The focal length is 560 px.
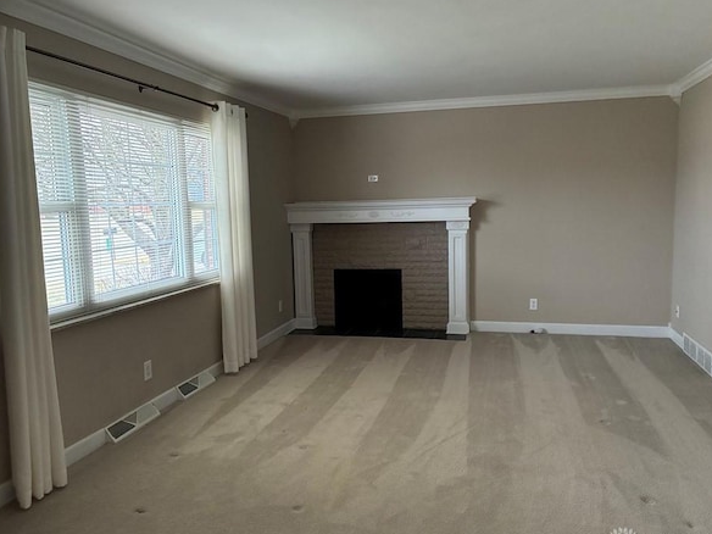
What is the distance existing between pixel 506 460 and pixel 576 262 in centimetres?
313

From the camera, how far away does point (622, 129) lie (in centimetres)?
532

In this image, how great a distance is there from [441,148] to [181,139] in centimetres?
276

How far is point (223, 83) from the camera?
14.9 feet

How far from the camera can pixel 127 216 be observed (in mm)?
3442

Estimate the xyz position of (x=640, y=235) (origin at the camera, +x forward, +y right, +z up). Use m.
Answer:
(5.39, 2.74, 0.30)

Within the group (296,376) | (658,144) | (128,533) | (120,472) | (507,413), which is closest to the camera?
(128,533)

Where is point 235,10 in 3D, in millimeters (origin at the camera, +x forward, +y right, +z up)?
(2849, -609, 1302)

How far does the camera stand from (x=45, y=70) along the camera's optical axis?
2818mm

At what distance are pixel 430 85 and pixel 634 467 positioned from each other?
11.1ft

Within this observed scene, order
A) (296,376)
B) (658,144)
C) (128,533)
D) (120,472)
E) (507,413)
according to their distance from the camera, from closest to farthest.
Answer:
1. (128,533)
2. (120,472)
3. (507,413)
4. (296,376)
5. (658,144)

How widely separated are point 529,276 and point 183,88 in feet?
12.1

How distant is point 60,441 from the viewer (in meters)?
2.77

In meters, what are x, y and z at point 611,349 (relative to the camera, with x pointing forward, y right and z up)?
(5.01, 2.29, -0.74)

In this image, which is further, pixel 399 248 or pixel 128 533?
pixel 399 248

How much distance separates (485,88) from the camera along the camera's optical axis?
5032 mm

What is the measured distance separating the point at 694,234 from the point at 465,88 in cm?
231

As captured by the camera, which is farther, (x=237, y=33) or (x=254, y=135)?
(x=254, y=135)

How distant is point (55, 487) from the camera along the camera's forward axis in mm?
2748

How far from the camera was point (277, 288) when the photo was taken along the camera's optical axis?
5.74 m

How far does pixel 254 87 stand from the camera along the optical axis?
476cm

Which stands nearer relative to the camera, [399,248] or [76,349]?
[76,349]

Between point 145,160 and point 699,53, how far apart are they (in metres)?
3.86
